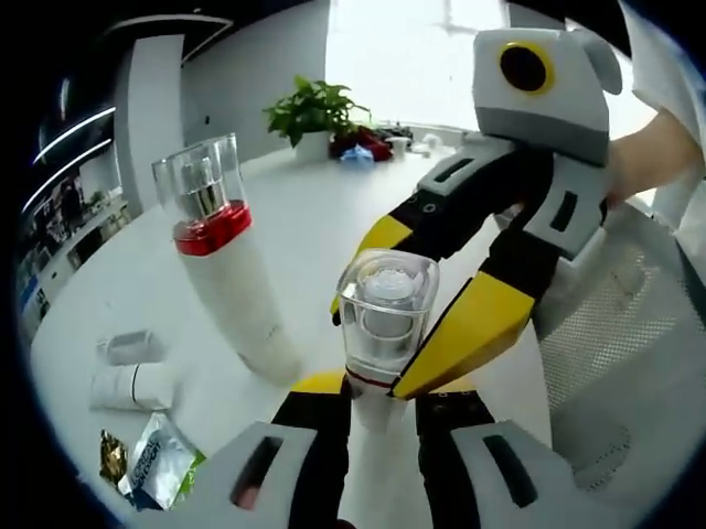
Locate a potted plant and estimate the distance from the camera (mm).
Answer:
[314, 109], 640 mm

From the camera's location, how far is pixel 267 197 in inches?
19.51

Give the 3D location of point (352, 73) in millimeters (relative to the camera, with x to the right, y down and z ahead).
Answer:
(-219, -1875, 1603)

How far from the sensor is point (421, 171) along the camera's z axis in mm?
711

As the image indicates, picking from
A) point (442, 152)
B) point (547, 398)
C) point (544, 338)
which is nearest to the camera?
point (547, 398)

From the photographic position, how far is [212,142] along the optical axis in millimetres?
72

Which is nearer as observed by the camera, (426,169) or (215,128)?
(426,169)

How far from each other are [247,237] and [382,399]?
0.315ft

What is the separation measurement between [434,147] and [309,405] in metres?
1.625

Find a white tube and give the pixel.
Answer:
(132, 387)

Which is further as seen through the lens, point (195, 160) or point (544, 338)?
point (544, 338)

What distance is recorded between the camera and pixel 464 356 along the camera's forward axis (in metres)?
0.060

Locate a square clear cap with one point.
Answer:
[385, 315]

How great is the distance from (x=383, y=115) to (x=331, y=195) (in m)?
1.870

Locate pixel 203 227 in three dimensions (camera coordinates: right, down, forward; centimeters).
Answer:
(-7.5, -1.9, 8.0)

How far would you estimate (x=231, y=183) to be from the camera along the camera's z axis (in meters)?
0.087

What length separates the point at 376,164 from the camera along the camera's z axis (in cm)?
77.9

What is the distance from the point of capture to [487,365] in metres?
0.169

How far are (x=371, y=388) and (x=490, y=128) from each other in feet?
0.479

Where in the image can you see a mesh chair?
(617, 331)

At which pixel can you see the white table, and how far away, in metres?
[320,231], 0.350 metres

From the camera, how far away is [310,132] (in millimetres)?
712
